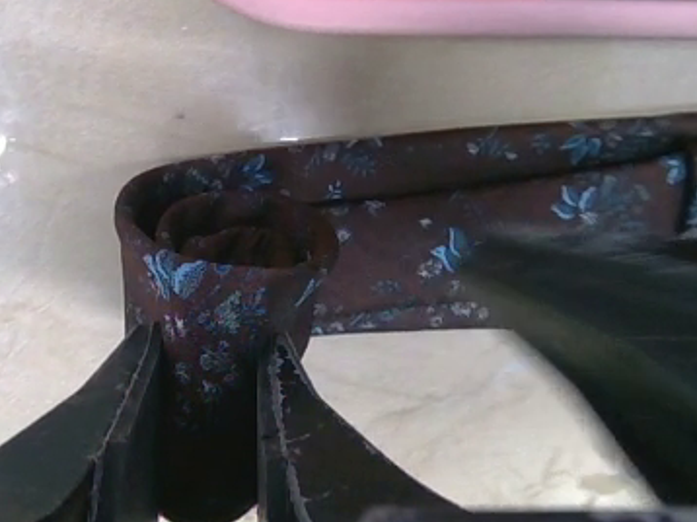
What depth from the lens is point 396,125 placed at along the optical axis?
0.667 ft

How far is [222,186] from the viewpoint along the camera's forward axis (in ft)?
0.597

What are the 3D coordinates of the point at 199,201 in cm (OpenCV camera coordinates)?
(-3.3, -1.3, 16.7)

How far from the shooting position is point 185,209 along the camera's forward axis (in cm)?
16.4

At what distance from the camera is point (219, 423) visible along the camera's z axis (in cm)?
13.1

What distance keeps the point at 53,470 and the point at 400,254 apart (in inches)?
5.37

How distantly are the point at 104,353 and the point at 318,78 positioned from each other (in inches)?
3.71

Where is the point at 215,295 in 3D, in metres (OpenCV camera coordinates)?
(-0.022, 0.006, 0.123)

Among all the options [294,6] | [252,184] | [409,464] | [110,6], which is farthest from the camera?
[409,464]

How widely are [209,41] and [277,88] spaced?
0.069 ft

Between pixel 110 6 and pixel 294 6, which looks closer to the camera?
pixel 294 6

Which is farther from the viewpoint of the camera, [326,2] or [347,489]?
[326,2]

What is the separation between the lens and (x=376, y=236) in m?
0.203

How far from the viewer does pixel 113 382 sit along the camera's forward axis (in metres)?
0.110

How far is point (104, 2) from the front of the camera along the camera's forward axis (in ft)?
0.554

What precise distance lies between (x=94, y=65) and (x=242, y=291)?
0.275ft

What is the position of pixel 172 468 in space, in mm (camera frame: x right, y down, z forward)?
(-31, 37, 133)

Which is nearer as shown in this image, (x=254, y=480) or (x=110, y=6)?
(x=254, y=480)

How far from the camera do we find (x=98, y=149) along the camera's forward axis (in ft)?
0.597

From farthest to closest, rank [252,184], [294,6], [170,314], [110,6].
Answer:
[252,184]
[110,6]
[170,314]
[294,6]

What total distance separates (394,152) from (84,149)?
0.079 meters

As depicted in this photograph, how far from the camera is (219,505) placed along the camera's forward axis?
0.136 meters
